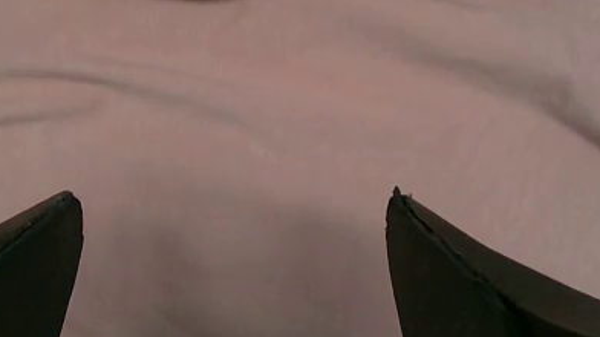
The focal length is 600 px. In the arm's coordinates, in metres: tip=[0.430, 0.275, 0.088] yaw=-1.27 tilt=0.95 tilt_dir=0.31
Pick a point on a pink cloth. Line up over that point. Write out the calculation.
Pink cloth: pixel (222, 2)
Where the gripper would land: (242, 199)
Offset right in the image ~ -0.008 m
Offset up in the image ~ 0.072 m
Image right, in the arm's axes = (cos(yaw), sin(yaw)) = (cos(-1.27), sin(-1.27)) = (0.296, -0.955)
Image up, in the arm's axes = (-sin(yaw), cos(yaw)) = (0.955, 0.296)
Move = offset right * image right + offset up * image up = -0.008 * (0.296, -0.955) + 0.072 * (0.955, 0.296) = (0.066, 0.029) m
New position = tip + move = (0.430, 0.275) + (0.066, 0.029) = (0.496, 0.304) m
Length of the move = sqrt(0.066**2 + 0.029**2) = 0.072 m
Lined up before the move (within 0.02 m)? 0.072 >= 0.02, so no
